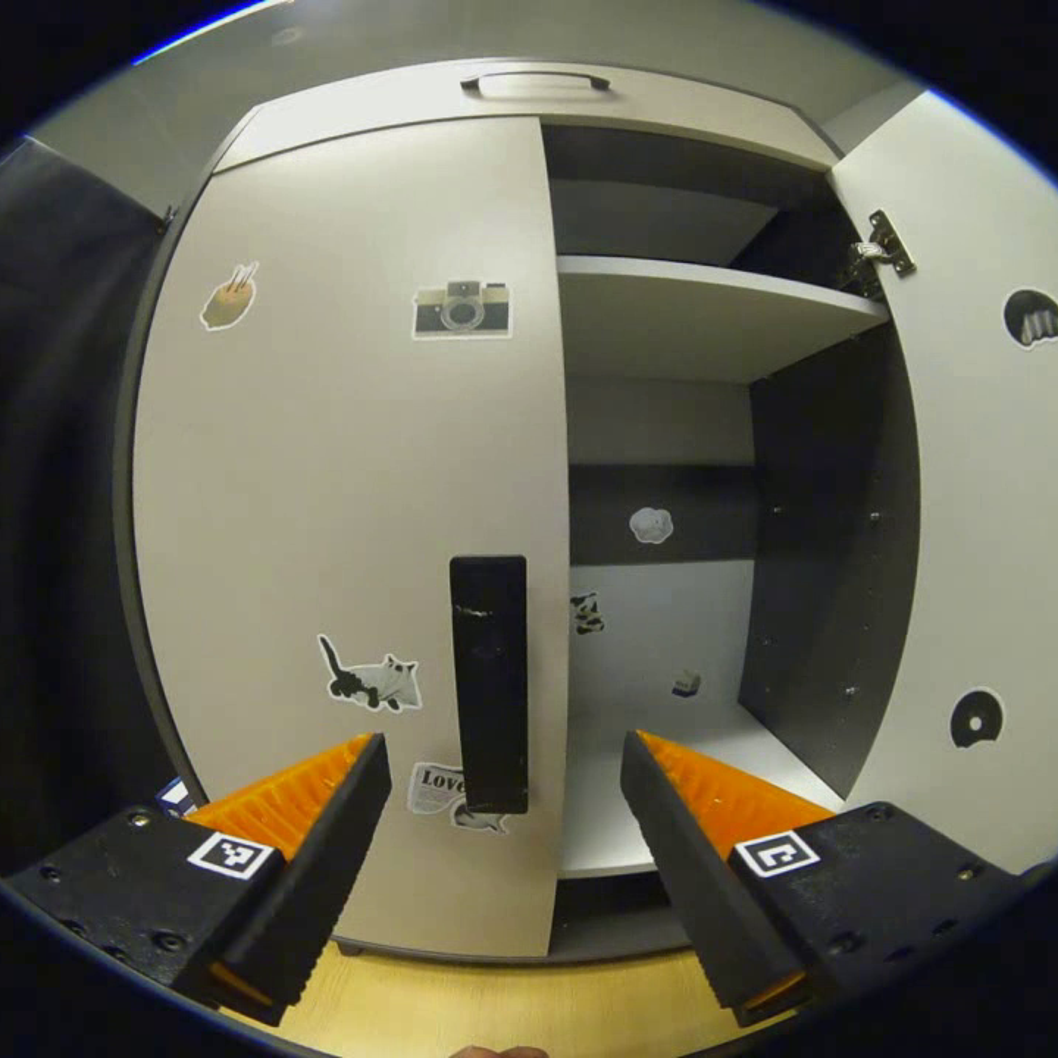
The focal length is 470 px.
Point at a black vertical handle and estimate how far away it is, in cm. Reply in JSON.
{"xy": [490, 685], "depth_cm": 18.2}
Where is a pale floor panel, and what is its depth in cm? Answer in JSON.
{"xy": [595, 833], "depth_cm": 31.5}
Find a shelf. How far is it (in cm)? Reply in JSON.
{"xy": [698, 301], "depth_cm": 26.8}
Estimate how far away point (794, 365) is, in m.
0.375
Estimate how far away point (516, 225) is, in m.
0.197
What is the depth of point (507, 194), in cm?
19.5
